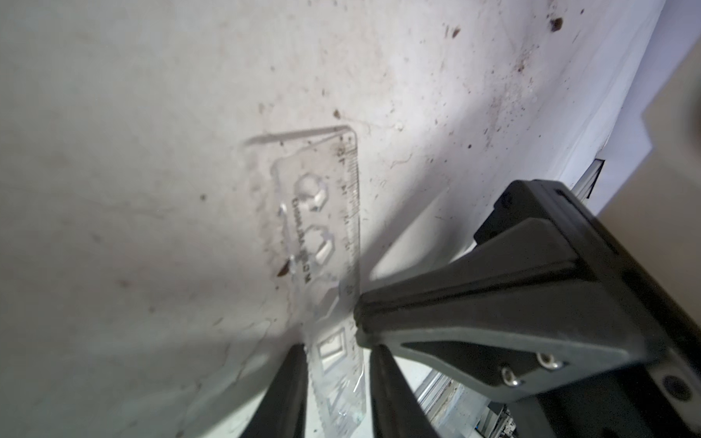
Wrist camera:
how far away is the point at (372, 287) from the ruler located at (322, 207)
5.0 cm
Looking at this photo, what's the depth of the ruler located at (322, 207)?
7.7 cm
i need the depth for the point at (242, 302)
7.2 cm
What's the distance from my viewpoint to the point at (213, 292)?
6.5 cm
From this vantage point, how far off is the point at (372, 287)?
11.4 cm
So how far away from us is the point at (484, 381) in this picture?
11.5 cm
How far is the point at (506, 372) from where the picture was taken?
11.4 cm
